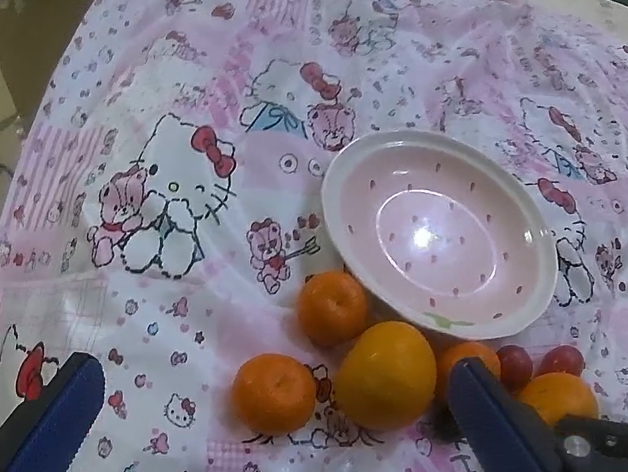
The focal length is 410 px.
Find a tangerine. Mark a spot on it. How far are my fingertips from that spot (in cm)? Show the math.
Where the fingertips would meet: at (273, 347), depth ≈ 13.1 cm
Tangerine: at (273, 391), depth ≈ 19.2 cm
Ahead = object depth - fingertip depth = 19.2 - 13.1 = 6.1 cm
Right of the fingertips ≈ 0.0 cm
Down from the fingertips ≈ 3.9 cm
Total distance = √(ahead² + right² + down²) = √(6.1² + 0.0² + 3.9²) = 7.2 cm
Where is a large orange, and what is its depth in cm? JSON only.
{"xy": [385, 375], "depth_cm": 18.9}
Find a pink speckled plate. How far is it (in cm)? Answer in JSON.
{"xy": [534, 303], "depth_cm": 24.7}
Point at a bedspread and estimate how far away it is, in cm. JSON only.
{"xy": [405, 67], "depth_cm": 41.4}
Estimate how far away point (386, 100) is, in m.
0.381
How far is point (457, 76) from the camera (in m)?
0.412
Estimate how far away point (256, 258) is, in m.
0.267
